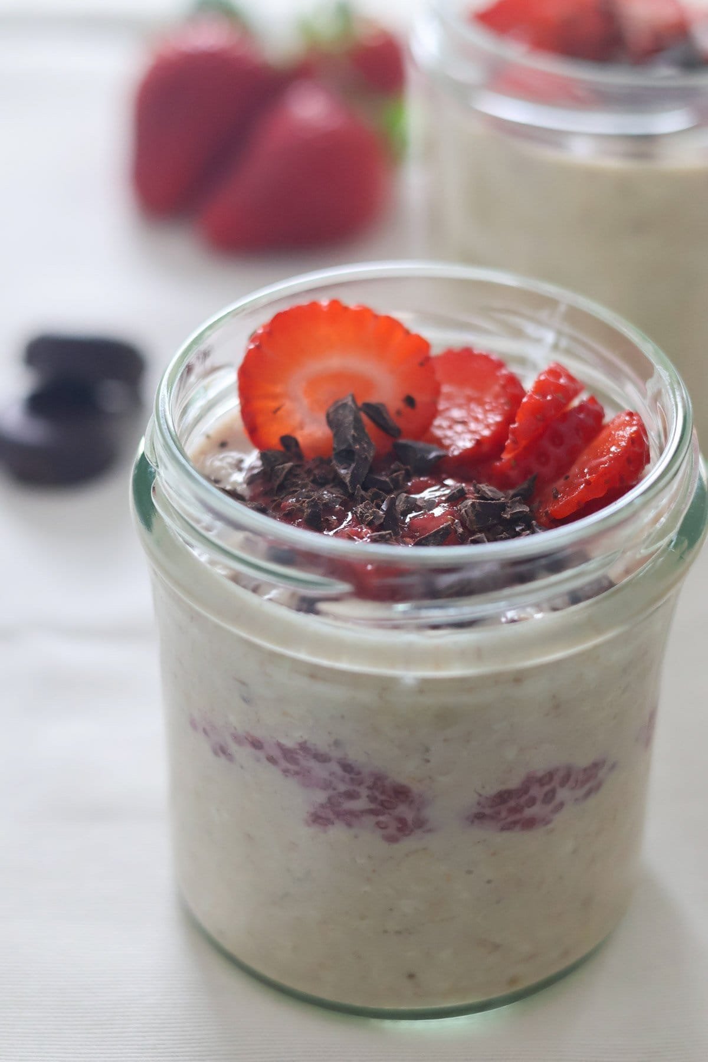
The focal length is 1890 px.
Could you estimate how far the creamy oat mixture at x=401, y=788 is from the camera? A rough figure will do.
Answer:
approximately 245 millimetres
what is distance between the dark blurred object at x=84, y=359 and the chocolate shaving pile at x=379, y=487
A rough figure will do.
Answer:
approximately 142 millimetres
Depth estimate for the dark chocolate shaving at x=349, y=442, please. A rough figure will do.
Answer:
approximately 266 millimetres
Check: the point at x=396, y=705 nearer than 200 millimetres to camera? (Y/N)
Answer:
N
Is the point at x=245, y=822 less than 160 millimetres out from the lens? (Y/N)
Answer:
N
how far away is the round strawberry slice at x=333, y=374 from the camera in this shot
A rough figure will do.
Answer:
approximately 277 millimetres
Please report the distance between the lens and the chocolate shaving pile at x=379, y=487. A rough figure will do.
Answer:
approximately 262 millimetres
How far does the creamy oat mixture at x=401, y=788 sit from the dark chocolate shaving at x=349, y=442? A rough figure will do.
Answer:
approximately 51 millimetres
